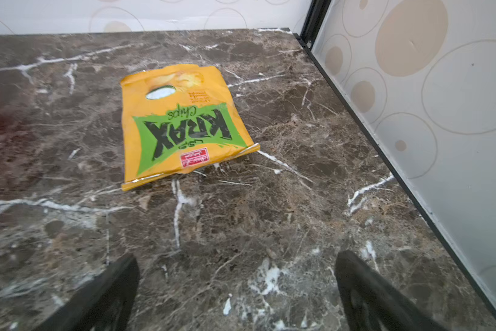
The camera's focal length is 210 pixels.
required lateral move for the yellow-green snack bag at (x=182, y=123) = left
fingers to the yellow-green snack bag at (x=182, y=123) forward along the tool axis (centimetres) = 18.6
